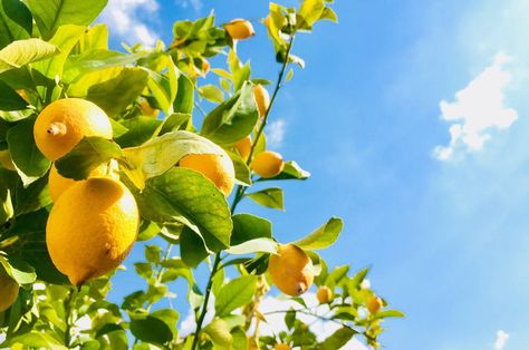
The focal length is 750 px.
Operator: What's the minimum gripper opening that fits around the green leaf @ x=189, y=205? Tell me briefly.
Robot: Something like 4.0 cm.
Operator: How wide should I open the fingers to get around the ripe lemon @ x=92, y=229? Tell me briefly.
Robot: The ripe lemon @ x=92, y=229: about 6.4 cm.
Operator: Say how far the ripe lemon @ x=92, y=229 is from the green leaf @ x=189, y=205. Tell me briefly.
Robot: Straight line: 8.0 cm.
